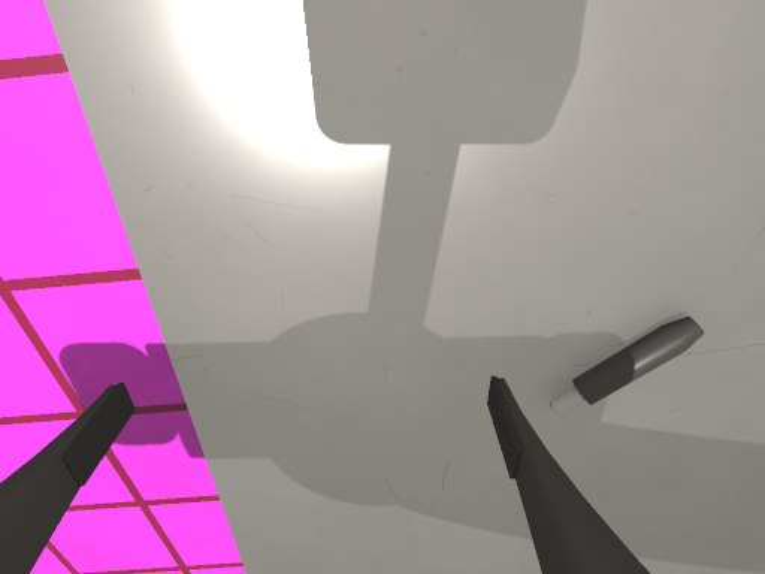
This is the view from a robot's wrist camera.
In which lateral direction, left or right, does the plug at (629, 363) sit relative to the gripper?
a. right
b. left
a
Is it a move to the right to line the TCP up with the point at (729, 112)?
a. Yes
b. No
a
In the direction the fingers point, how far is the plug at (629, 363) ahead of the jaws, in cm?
0.6 centimeters.
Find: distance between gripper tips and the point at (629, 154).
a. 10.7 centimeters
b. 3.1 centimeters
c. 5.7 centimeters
a
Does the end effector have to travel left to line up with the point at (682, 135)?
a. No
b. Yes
a
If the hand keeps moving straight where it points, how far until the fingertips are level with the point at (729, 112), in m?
0.013 meters.
